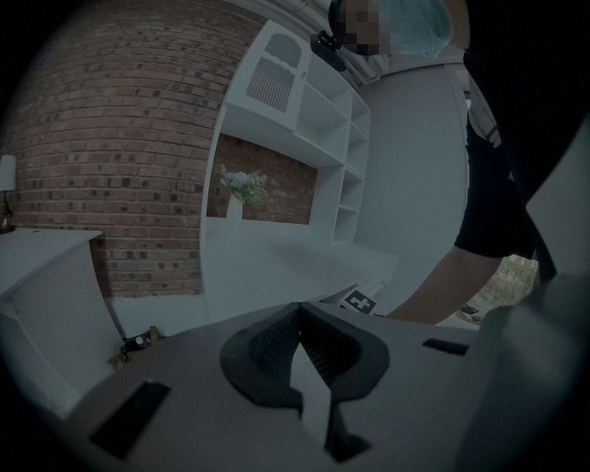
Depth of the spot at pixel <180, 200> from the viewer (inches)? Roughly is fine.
approx. 23 inches
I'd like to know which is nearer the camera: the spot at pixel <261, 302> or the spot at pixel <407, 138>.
the spot at pixel <261, 302>
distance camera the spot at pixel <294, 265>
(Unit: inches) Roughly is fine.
approx. 17 inches
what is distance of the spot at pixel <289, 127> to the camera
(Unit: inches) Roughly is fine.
approx. 20 inches
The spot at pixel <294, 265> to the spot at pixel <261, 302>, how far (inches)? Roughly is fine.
approx. 8 inches
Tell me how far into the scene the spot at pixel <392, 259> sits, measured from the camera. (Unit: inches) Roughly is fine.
approx. 29 inches
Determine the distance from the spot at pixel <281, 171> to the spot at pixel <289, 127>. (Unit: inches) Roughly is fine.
approx. 16 inches
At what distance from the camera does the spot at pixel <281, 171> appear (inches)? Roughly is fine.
approx. 35 inches
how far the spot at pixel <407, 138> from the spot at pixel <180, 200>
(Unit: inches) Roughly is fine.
approx. 70 inches
